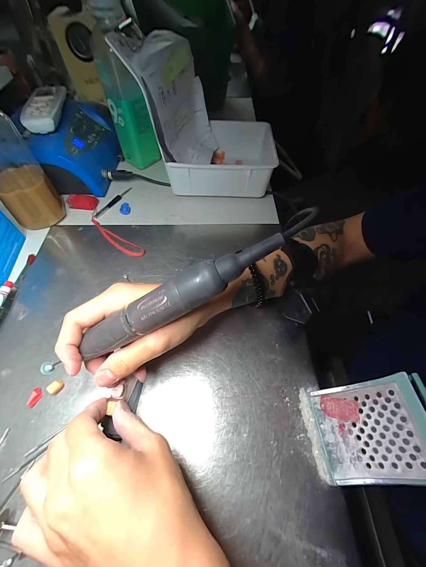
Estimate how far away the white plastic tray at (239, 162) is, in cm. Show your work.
Opposite edges: (165, 162), (278, 161)
Actual size ~ 20.1 cm
Apparent size = sqrt((278 - 165)**2 + (162 - 161)**2) = 113 px
Focal length ~ 240 px
Depth = focal length * actual size / apparent size = 240 * 20.1 / 113 = 42.7 cm
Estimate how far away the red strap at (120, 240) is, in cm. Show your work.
Opposite edges: (92, 220), (145, 253)
Actual size ~ 9.6 cm
Apparent size = sqrt((145 - 92)**2 + (253 - 220)**2) = 62 px
Depth = focal length * actual size / apparent size = 240 * 9.6 / 62 = 37.2 cm
